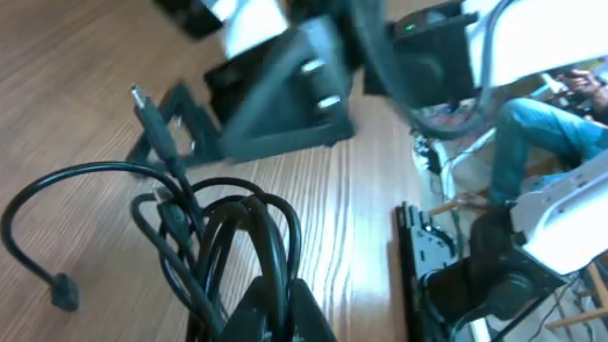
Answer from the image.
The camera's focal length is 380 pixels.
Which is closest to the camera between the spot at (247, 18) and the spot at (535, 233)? The spot at (247, 18) is the nearer one.
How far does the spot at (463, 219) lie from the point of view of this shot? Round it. Maybe 199 cm.
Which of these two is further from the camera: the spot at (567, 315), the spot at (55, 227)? The spot at (567, 315), I'd say.
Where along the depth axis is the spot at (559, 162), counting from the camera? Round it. 148 cm, roughly.
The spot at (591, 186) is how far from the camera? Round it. Somewhere near 31 cm.
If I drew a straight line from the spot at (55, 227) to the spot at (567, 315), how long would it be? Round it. Somewhere around 265 cm.
